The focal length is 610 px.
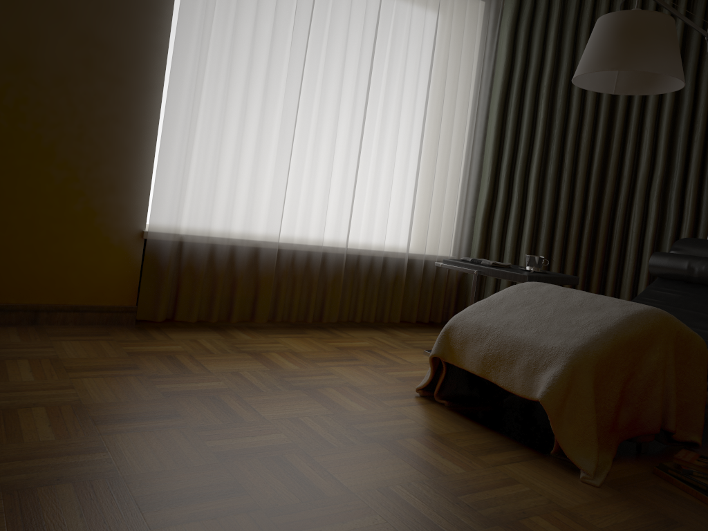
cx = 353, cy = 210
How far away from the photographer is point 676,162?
3.87 meters

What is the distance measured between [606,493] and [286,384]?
3.94ft

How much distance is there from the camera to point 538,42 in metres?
4.01

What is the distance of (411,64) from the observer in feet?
12.5

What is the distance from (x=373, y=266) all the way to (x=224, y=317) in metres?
0.98

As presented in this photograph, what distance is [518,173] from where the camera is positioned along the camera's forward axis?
4022 millimetres

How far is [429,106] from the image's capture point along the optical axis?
12.8 feet

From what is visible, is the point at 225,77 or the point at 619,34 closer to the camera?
the point at 619,34

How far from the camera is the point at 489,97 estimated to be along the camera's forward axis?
4.18 meters

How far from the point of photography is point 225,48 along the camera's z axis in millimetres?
3127

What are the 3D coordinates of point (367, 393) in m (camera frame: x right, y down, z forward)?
(0.05, 0.73, 2.43)

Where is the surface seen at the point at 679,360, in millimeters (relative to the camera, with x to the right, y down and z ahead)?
(1198, 552, 2245)

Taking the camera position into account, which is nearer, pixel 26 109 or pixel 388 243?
pixel 26 109

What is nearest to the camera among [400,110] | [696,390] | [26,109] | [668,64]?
[696,390]

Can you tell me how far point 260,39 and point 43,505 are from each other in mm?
2465

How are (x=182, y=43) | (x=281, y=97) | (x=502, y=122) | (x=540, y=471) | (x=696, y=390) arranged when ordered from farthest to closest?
(x=502, y=122) > (x=281, y=97) > (x=182, y=43) > (x=696, y=390) > (x=540, y=471)

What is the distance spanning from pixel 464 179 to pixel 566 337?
2.17 metres

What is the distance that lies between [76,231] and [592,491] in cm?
240

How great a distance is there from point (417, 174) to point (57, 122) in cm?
206

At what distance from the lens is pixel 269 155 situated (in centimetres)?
333

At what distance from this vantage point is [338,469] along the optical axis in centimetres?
171

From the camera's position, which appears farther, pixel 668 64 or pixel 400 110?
pixel 400 110

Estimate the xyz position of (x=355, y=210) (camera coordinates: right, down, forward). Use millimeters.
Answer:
(10, 0, 3658)
